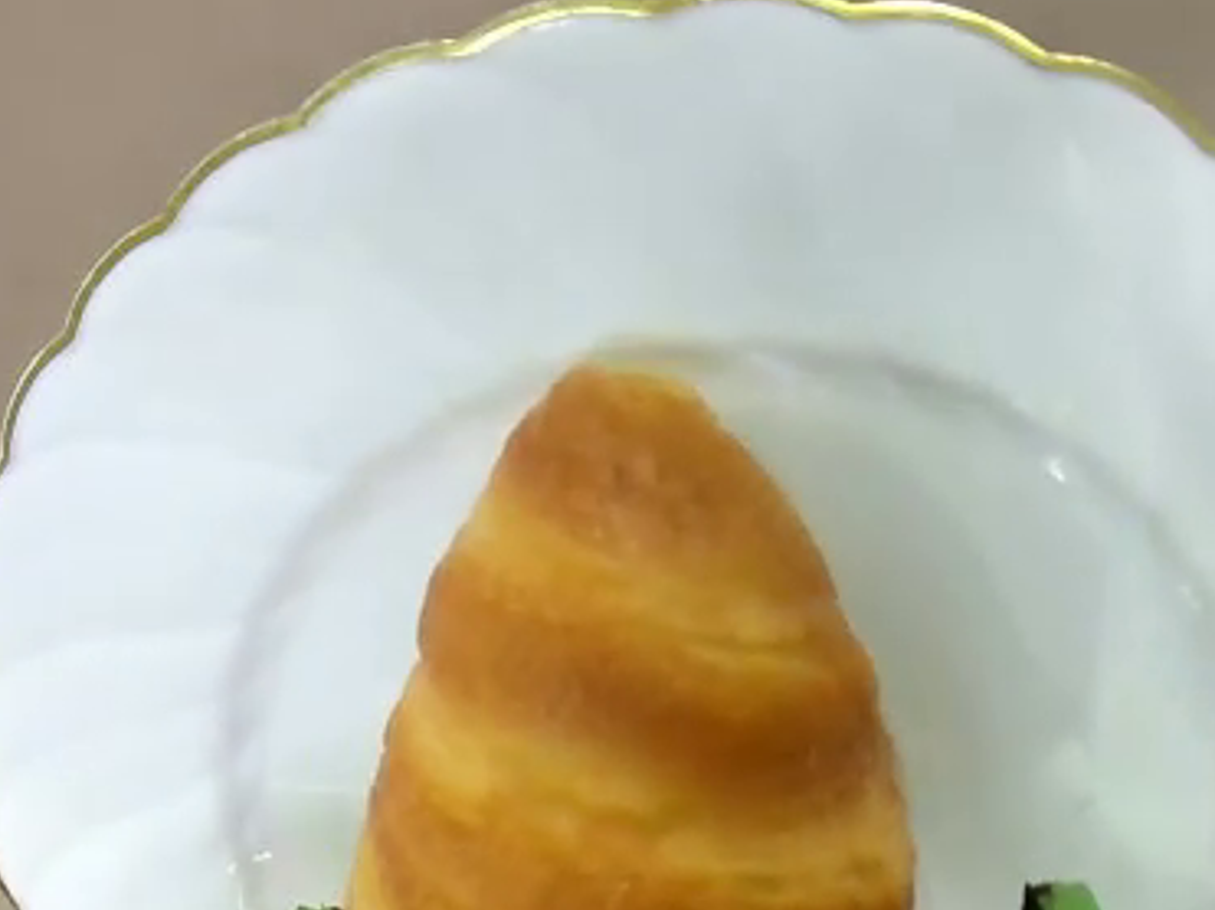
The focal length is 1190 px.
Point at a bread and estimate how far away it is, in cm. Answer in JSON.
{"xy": [643, 777], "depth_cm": 11.4}
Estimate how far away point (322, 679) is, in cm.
14.8
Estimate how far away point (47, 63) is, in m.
0.127
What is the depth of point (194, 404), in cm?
13.1
